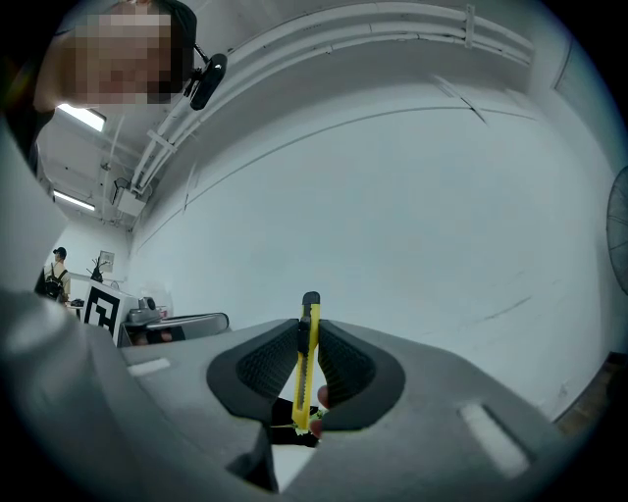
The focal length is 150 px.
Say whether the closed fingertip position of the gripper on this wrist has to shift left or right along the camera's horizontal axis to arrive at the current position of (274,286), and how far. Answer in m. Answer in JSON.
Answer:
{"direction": "left", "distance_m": 0.169}

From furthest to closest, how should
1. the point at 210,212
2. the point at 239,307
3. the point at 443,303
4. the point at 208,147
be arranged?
the point at 208,147 → the point at 210,212 → the point at 239,307 → the point at 443,303

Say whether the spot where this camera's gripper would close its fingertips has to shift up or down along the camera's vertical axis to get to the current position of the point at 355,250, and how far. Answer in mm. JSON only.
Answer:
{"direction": "up", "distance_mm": 42}

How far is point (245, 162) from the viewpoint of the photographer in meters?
0.994

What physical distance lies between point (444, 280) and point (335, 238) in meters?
0.439

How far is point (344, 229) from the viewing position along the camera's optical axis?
1.949 ft

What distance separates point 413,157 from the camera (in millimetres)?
536

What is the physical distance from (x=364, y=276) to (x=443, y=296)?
292 mm

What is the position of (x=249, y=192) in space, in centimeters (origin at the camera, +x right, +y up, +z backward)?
(-40.0, 35.3, -87.8)

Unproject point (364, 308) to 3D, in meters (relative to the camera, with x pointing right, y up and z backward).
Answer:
(0.190, -0.221, -0.499)

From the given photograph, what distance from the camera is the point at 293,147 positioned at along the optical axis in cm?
82.8

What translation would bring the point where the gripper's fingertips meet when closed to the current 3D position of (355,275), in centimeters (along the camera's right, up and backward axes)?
(17.1, -5.0, -43.2)

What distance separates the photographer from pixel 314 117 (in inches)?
33.41

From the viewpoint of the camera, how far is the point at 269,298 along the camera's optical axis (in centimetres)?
66.5

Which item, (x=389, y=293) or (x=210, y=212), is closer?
(x=389, y=293)

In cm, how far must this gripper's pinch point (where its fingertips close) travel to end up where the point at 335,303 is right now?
47.7

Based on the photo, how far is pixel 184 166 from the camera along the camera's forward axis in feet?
5.277

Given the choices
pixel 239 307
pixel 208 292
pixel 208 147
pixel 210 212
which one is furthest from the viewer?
pixel 208 147

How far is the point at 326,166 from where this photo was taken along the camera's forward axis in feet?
2.295

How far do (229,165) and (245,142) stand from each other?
261 mm

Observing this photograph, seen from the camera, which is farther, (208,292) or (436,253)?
(208,292)

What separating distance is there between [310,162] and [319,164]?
0.197 feet

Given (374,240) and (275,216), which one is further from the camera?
(275,216)

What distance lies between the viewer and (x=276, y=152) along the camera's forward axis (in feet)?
2.890

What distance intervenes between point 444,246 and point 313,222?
1.759ft

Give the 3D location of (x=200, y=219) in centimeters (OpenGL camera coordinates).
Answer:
(-94.5, 24.2, -107.6)

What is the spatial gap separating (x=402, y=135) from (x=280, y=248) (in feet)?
2.772
